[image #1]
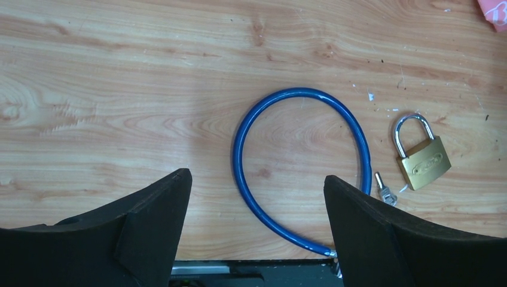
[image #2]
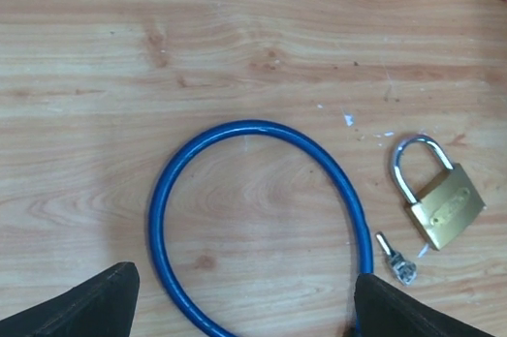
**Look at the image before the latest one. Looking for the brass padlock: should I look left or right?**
right

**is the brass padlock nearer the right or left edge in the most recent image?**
right

